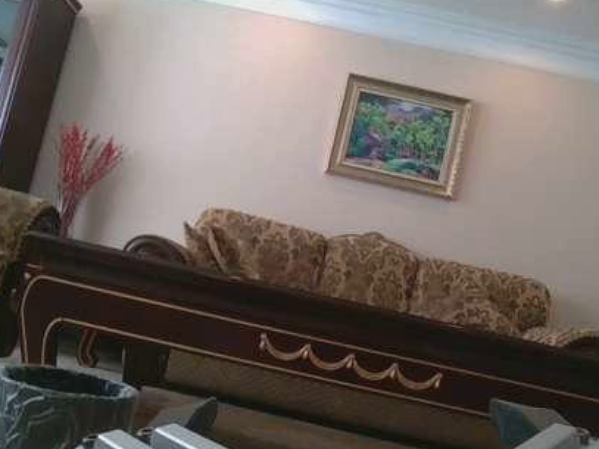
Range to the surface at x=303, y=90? About 3.74m
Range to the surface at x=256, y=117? About 3.72m
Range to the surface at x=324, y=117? About 3.70m
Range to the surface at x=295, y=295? About 1.38m
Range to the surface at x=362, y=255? About 3.25m
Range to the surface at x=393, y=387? About 1.37m
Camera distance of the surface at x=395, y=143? About 3.64m
